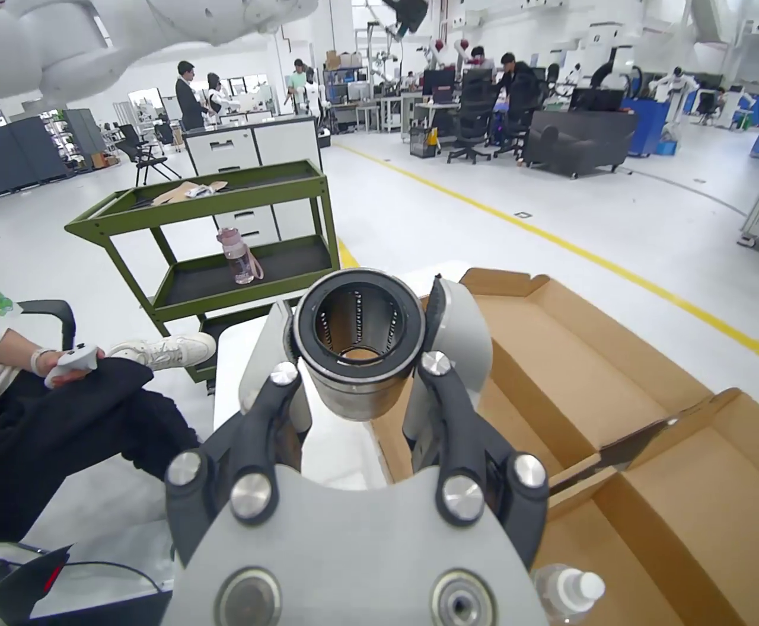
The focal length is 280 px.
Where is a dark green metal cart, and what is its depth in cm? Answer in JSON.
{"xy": [198, 286], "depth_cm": 106.4}
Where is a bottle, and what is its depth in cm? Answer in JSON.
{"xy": [567, 592], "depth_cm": 16.5}
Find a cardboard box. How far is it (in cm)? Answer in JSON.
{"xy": [573, 383], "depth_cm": 36.0}
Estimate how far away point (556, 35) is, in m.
4.290
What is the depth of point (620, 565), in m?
0.246
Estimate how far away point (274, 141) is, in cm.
149.6
